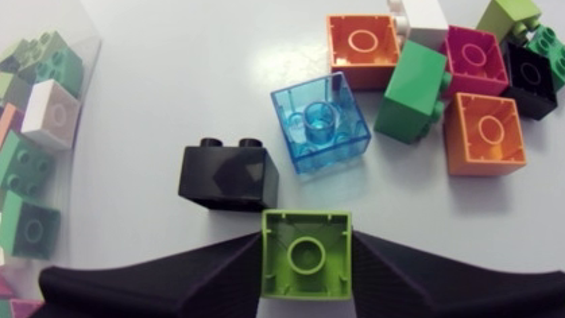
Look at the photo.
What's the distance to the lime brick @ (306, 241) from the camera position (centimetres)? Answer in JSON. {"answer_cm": 10.5}
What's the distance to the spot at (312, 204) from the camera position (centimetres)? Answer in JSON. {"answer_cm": 12.9}
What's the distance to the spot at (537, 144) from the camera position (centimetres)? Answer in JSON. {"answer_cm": 12.1}
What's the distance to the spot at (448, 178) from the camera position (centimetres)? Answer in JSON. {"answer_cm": 12.4}
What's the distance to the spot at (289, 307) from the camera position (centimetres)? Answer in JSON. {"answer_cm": 11.6}
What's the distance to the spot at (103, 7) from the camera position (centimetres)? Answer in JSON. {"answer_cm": 19.7}
